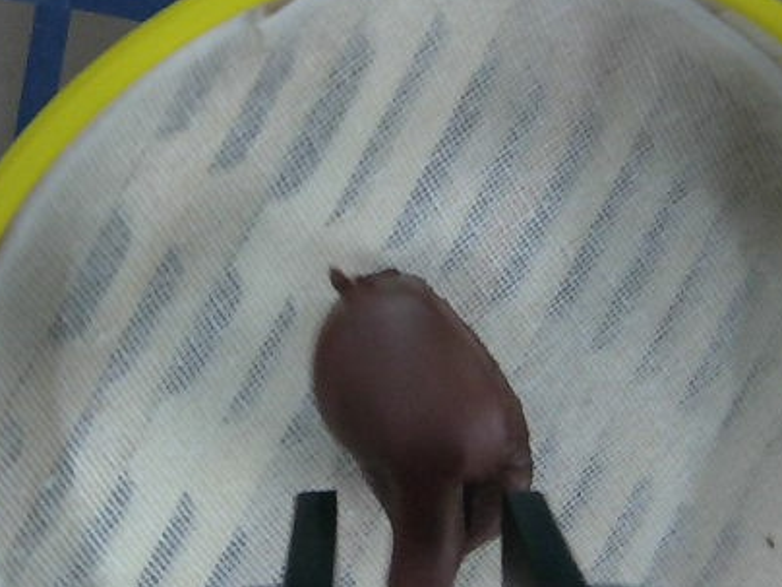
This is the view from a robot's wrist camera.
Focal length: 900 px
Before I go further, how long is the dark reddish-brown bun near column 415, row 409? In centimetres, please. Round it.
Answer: 6 centimetres
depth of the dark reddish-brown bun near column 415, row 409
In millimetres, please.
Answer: 169 millimetres
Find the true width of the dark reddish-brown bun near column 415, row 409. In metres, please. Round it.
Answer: 0.04 metres
